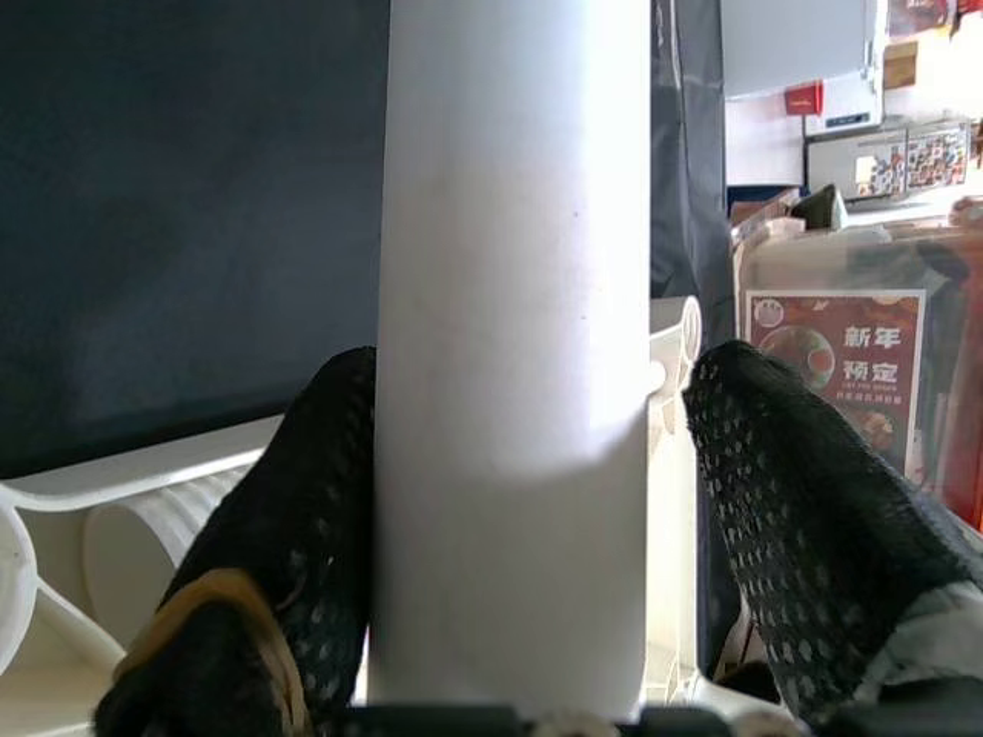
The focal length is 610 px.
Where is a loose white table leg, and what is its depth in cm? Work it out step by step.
Location: (515, 307)
Opposite edges: (379, 352), (648, 359)
Span in the image = √((648 − 379)² + (359 − 352)²) = 269 px
Actual span ≈ 3.4 cm
Depth = focal length × actual span / span in the image = 610 × 3.4 / 269 = 7.7 cm
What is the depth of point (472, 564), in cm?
6.9
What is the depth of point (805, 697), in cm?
6.5
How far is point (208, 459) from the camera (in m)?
0.150
